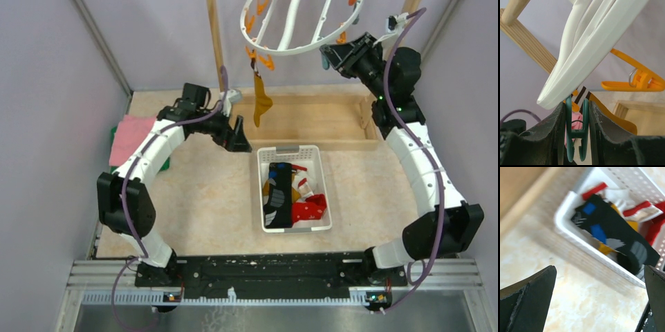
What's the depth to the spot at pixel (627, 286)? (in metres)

0.390

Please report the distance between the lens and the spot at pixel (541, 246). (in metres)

0.319

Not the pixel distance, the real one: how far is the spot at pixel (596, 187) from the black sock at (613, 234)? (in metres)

0.122

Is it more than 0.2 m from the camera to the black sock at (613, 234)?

yes

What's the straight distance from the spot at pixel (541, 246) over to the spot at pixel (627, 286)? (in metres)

0.234

